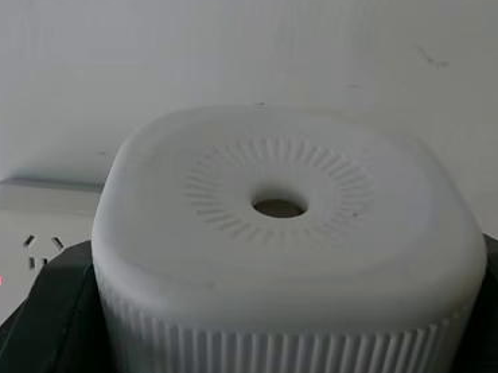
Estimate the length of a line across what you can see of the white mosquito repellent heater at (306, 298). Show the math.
Physical size ~ 4.9 cm
Endpoints: (102, 298), (473, 298)
Apparent size = 473 - 102 = 371 px
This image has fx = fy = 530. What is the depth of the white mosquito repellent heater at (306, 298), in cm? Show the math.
Depth = focal length * physical size / apparent size = 530 * 4.9 / 371 = 7.0 cm
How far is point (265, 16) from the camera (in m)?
0.215
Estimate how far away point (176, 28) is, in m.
0.219
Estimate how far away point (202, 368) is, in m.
0.068
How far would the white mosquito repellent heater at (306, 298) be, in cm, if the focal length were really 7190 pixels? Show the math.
Depth = focal length * physical size / apparent size = 7190 * 4.9 / 371 = 95.0 cm
